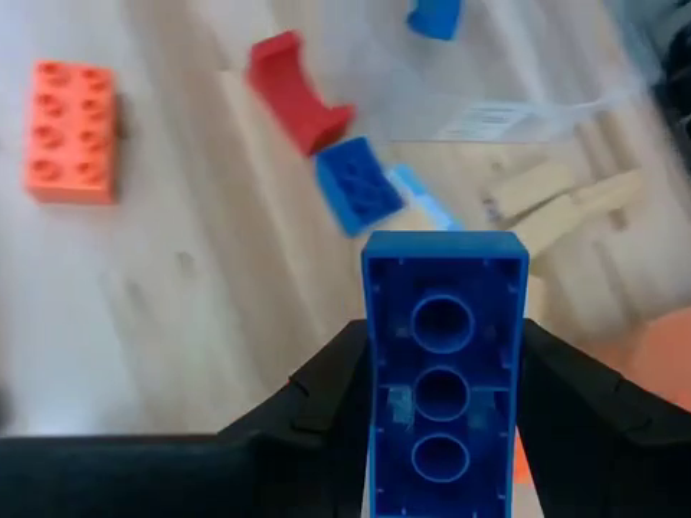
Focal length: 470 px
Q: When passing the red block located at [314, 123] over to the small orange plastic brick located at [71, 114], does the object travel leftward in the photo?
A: Yes.
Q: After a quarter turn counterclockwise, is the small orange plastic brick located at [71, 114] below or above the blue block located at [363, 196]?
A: Below.
